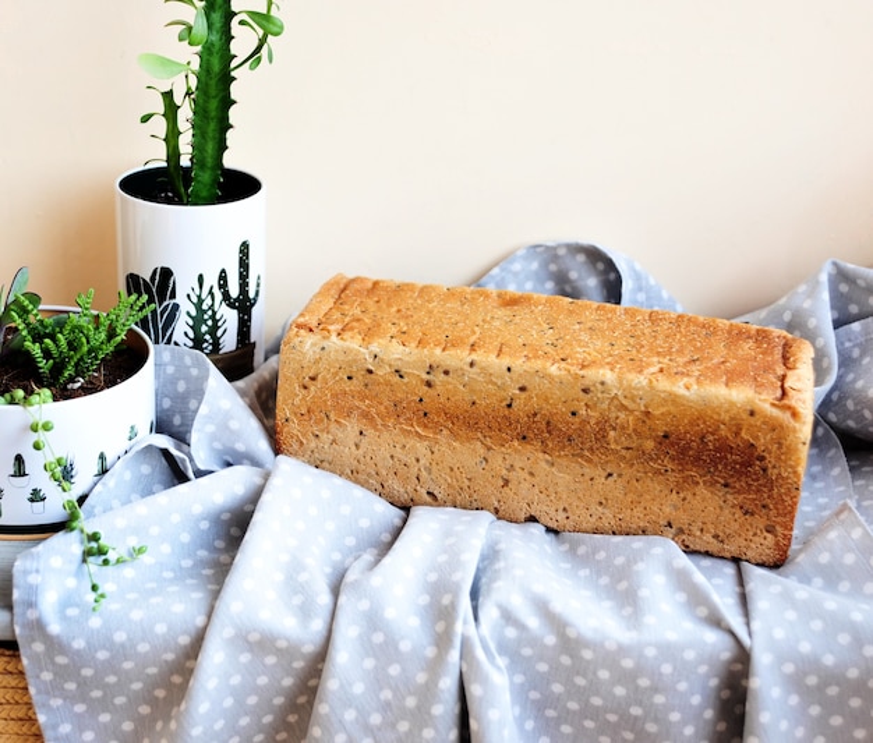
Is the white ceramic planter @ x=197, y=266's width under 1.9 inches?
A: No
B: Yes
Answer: A
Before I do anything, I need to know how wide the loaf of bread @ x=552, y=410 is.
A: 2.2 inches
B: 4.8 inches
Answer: B
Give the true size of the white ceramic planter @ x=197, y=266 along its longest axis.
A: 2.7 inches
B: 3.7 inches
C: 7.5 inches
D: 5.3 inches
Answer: D
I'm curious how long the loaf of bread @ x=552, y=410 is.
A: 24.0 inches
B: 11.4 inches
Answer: B
